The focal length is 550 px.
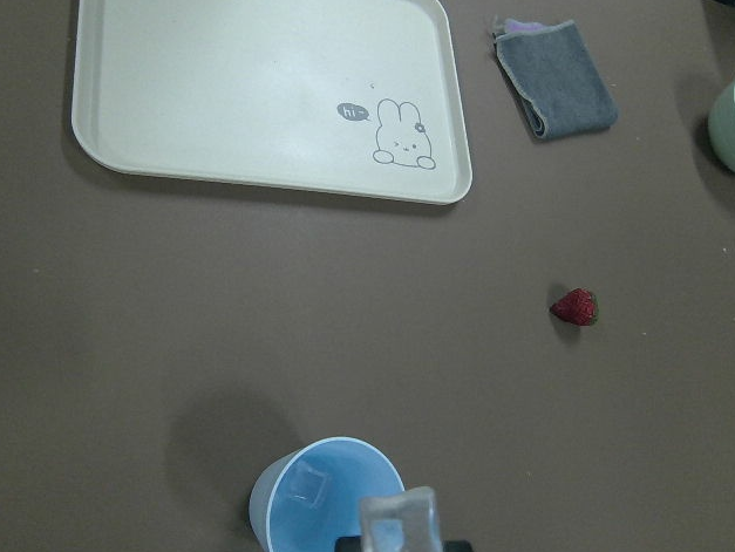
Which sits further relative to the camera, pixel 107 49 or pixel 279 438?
pixel 107 49

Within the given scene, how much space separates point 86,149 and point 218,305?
12.8cm

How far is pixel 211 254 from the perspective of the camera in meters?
0.366

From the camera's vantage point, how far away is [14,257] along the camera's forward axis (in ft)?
1.039

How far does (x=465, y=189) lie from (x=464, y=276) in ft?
0.244

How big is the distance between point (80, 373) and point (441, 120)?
35.0 cm

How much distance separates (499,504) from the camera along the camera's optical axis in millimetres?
403

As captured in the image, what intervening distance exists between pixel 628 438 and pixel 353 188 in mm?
322

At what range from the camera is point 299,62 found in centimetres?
44.2

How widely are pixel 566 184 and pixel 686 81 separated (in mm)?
301

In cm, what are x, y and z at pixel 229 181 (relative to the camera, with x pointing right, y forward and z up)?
(-9.6, 38.1, 6.6)

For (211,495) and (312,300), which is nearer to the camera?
(211,495)

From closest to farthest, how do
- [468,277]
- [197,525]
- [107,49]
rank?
[197,525] → [107,49] → [468,277]

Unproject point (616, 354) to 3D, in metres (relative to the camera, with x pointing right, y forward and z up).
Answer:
(0.226, 0.497, -0.072)

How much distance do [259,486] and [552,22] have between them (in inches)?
22.15

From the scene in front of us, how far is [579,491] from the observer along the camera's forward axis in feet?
1.430

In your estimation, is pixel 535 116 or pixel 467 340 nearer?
pixel 467 340

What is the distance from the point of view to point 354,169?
43.4cm

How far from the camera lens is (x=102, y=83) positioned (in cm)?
36.8

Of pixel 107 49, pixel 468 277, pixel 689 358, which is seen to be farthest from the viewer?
pixel 689 358

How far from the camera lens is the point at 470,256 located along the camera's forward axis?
460 millimetres

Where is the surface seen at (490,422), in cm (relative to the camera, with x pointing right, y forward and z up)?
(9.5, 42.0, -11.3)

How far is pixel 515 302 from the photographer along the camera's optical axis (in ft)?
1.527
